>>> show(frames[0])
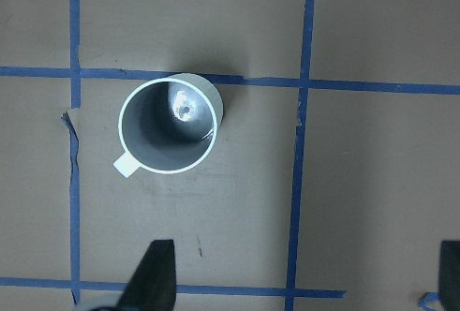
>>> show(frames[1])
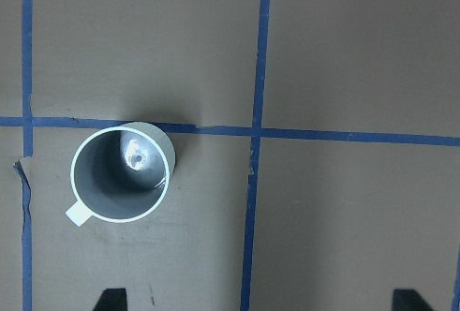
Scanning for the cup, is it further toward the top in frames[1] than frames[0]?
No.
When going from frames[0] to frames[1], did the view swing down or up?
Up.
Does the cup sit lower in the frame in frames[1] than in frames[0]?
Yes.
